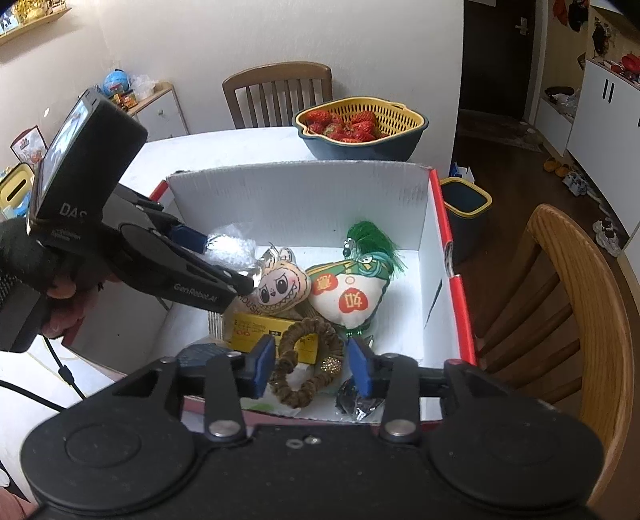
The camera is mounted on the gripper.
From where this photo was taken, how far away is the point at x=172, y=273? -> It's 14.8 centimetres away.
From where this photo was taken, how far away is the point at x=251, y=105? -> It's 110.8 centimetres away.
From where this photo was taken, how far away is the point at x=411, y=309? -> It's 27.7 centimetres away.
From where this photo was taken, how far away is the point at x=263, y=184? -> It's 28.5 centimetres away.
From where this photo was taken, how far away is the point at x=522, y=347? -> It's 40.4 centimetres away.
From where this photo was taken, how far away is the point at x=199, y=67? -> It's 103.5 centimetres away.
